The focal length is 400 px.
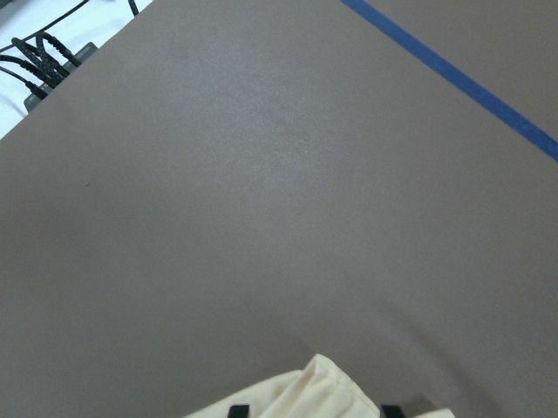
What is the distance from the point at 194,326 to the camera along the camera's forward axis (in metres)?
0.236

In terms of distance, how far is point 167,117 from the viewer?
10.86 inches

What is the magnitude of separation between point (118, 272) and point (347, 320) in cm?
14.4

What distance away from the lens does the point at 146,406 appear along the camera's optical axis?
229 mm

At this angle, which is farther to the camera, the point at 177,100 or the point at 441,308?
the point at 177,100

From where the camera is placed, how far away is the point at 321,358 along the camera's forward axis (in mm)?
216

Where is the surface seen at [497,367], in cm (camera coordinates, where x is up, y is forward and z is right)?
(-8.2, 20.6, 11.1)

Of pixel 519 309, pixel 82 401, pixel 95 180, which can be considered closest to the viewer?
pixel 519 309

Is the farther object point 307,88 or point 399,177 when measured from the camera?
point 307,88

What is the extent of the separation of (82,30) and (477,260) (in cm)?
44.1

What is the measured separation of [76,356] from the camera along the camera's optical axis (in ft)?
0.797

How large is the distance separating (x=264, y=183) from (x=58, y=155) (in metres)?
0.150

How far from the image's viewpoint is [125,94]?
0.939 ft

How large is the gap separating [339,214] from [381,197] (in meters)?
0.027

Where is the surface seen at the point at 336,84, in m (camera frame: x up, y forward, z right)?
(0.080, 0.262, 0.036)

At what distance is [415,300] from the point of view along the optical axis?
0.220 metres

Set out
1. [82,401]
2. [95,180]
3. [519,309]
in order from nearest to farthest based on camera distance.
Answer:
1. [519,309]
2. [82,401]
3. [95,180]

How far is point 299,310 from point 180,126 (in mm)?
144

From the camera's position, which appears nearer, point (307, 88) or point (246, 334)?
point (246, 334)

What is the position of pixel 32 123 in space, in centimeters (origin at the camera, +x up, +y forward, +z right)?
(6.2, 29.3, -18.0)

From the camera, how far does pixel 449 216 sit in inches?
9.02

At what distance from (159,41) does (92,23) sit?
0.195m

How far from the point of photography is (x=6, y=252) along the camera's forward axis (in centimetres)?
26.9
